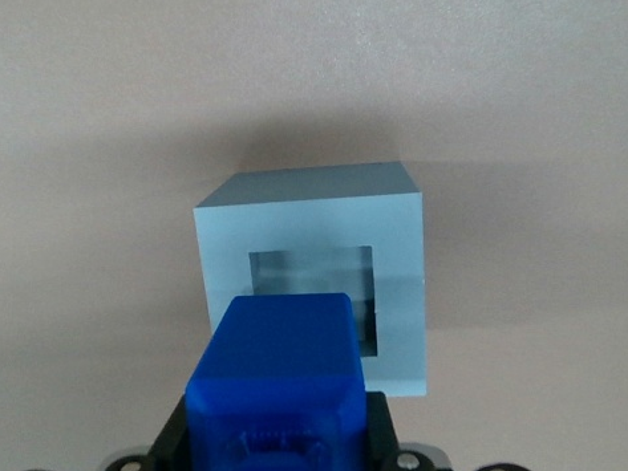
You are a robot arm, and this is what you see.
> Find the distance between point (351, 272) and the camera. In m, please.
0.221 m
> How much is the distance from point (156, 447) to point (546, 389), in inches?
10.4 in
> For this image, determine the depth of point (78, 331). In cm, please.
31.4 cm
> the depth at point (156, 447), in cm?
11.8 cm
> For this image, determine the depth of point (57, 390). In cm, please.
32.7 cm
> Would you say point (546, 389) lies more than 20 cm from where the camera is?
yes
